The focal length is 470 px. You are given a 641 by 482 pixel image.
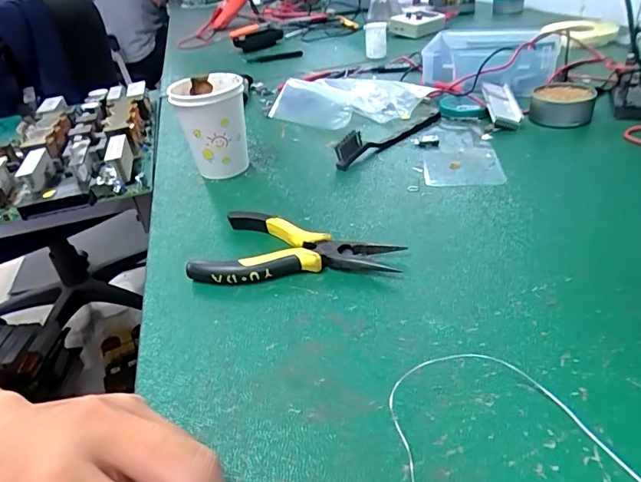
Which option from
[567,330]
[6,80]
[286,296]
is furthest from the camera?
[6,80]

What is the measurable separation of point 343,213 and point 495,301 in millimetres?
157

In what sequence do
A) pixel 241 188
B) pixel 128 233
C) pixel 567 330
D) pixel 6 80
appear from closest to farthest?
pixel 567 330 → pixel 241 188 → pixel 6 80 → pixel 128 233

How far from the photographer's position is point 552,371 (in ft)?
0.832

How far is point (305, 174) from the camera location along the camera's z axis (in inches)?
19.17

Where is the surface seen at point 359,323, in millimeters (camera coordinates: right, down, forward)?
(25, 52, 299)

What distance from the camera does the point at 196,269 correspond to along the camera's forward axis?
13.52 inches

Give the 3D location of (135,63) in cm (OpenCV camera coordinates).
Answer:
(-88.1, -84.4, 223.8)

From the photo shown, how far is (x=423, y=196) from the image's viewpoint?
16.61 inches

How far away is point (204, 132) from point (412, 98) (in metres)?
0.273

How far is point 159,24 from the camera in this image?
2209mm

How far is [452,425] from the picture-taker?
23.2cm

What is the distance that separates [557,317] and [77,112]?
2.065 feet

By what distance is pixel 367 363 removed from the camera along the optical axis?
0.273 m

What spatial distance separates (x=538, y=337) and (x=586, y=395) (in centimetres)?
4.2

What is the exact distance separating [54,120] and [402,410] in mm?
577

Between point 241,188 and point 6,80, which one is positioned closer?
point 241,188

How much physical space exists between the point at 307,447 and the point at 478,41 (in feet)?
1.893

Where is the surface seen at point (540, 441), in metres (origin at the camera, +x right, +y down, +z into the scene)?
(0.103, 0.094, 0.222)

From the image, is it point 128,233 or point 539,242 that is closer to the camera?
point 539,242

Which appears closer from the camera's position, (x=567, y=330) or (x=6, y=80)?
(x=567, y=330)

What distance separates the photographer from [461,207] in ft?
1.301

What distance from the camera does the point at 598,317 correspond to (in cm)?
28.0
